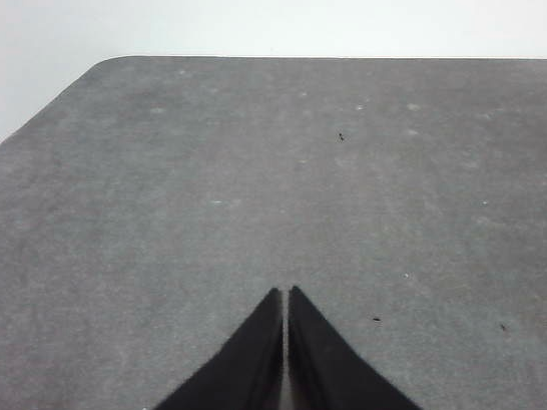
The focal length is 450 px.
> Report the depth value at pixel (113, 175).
40.7 cm
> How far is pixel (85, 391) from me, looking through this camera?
23.4 cm
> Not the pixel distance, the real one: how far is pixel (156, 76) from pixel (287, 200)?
35.0 cm
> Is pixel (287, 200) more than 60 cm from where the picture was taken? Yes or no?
No
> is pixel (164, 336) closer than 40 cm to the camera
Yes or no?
Yes
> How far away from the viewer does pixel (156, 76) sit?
62.6 cm
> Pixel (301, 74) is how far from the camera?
63.2 cm
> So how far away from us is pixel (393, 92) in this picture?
57.5 cm
